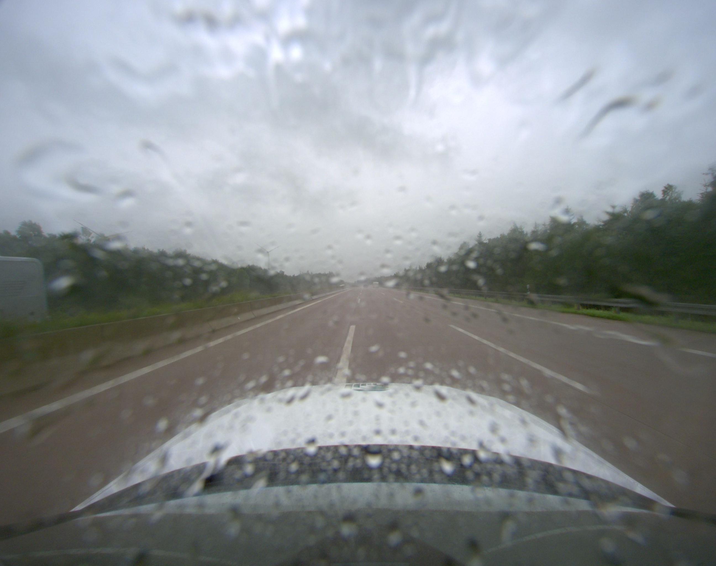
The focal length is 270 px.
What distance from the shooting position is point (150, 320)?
21.3 feet

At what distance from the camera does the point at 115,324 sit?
5649 mm

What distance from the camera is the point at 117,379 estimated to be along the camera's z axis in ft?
14.5

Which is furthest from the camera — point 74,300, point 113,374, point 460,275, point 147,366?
point 460,275

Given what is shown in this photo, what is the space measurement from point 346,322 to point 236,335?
4044mm

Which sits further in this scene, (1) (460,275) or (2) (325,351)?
(1) (460,275)

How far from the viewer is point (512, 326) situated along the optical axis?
886cm

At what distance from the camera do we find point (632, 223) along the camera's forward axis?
29.2m

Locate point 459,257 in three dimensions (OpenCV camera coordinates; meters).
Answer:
(23.65, -5.76, 65.52)

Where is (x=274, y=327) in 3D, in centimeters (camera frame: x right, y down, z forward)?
(-325, 167, 988)

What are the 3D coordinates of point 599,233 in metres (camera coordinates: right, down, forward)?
(25.58, -5.07, 28.94)

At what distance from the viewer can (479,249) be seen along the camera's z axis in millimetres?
59271

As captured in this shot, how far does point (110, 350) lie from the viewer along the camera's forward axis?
542 centimetres

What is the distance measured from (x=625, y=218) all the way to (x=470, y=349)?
128 feet

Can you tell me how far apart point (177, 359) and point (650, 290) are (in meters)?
34.2

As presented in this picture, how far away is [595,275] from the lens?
2902 centimetres

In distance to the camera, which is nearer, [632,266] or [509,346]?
[509,346]

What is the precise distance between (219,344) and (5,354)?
343 cm

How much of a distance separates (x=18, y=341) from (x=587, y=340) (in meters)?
11.3

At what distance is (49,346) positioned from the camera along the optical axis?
443 cm

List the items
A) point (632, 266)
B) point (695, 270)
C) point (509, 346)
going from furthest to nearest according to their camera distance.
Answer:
point (632, 266) > point (695, 270) > point (509, 346)

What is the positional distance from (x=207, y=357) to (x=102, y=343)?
6.36ft

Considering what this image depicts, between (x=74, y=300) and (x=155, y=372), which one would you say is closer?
(x=155, y=372)
